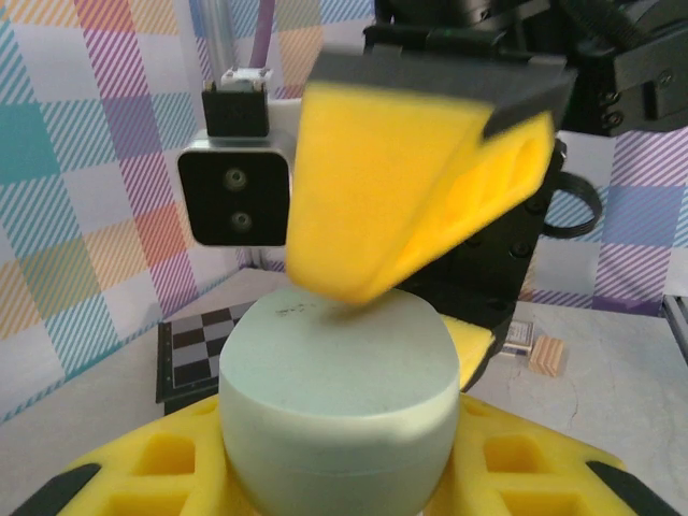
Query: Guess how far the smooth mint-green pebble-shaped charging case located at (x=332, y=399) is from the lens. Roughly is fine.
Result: Around 2 inches
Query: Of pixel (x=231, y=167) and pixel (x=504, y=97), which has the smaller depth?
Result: Pixel (x=504, y=97)
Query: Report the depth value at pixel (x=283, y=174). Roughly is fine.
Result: Around 6 inches
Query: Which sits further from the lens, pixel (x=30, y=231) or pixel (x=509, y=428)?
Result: Pixel (x=30, y=231)
